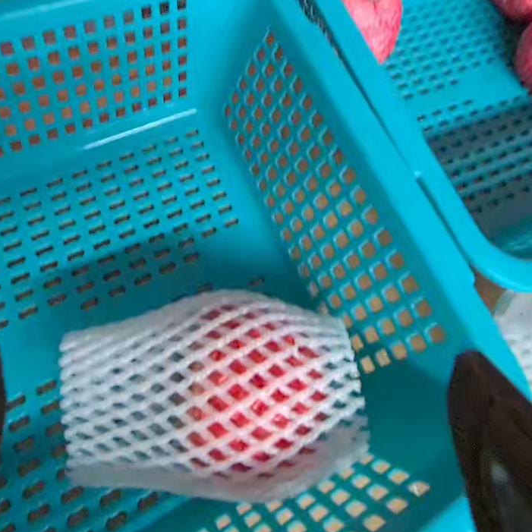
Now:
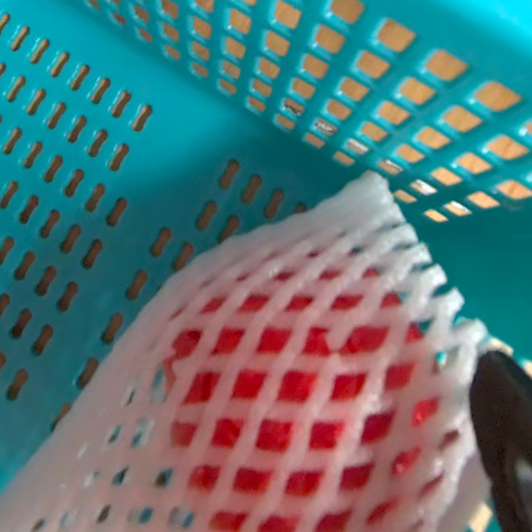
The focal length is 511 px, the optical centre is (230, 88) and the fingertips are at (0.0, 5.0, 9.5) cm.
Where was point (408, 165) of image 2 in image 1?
[356, 325]
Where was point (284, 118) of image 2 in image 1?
[305, 268]
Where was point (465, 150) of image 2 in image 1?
[387, 315]
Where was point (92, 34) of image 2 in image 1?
[232, 167]
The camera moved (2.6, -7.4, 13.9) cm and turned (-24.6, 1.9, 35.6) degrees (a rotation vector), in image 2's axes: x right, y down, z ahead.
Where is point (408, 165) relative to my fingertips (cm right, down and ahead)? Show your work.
Match in image 1: (356, 325)
Lens distortion: small, but non-square pixels can throw off triangulation
Depth ≈ 14.3 cm
Right of the camera ≈ 5.0 cm
Down from the camera ≈ 2.0 cm
Offset = (right, down, depth) - fingertips = (5.0, 2.0, 14.3) - (0.0, 5.0, 9.5) = (5.0, -3.0, 4.8) cm
Between the fingers? no
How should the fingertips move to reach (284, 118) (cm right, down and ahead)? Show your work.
Match in image 1: (305, 268)
Lens distortion: small, but non-square pixels can throw off triangulation
Depth ≈ 16.4 cm
Right of the camera = (x - centre x) × depth / focal length = (284 - 230) × 16.4 / 511 = 1.7 cm
Down from the camera = (y - centre y) × depth / focal length = (118 - 88) × 16.4 / 511 = 1.0 cm
Offset = (right, down, depth) - fingertips = (1.7, 1.0, 16.4) - (0.0, 5.0, 9.5) = (1.7, -4.0, 6.9) cm
Between the fingers? no
